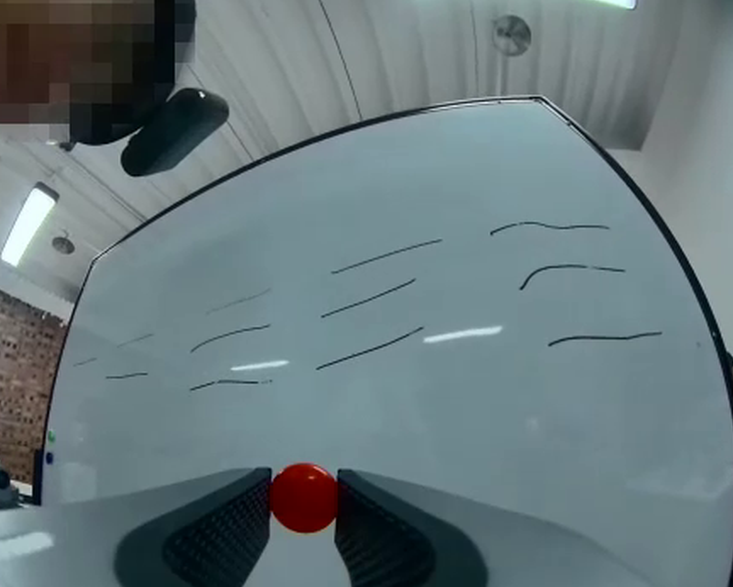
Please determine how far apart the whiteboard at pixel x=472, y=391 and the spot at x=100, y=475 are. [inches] around 21.6 in
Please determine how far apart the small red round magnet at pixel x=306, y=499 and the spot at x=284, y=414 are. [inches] around 6.7 in
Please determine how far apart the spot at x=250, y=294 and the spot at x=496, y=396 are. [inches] around 12.3 in
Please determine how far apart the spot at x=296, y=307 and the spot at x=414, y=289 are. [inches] around 5.5 in
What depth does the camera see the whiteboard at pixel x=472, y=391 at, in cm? around 21.3 cm
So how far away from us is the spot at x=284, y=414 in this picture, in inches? around 9.1 in
